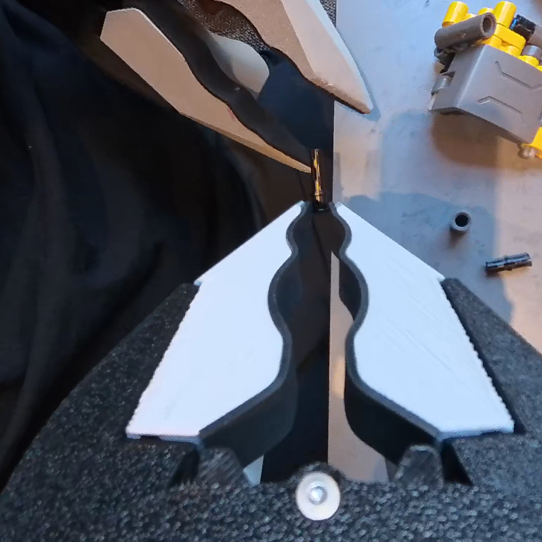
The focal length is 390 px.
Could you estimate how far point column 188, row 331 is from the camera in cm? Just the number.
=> 8.6
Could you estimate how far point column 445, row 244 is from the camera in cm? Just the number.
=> 15.6
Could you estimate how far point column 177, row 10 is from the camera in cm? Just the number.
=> 15.9
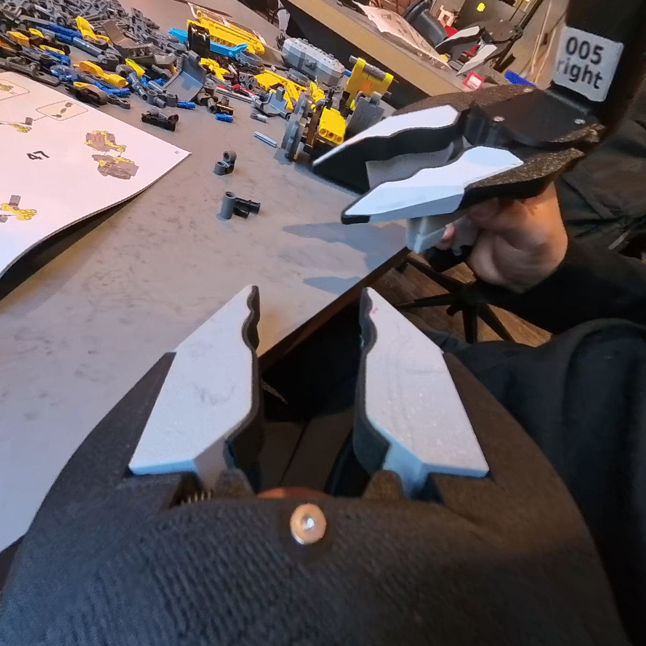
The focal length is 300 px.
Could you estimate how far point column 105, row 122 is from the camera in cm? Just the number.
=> 20.2
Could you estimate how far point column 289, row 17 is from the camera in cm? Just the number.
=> 74.6
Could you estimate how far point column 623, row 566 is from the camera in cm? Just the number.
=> 10.0
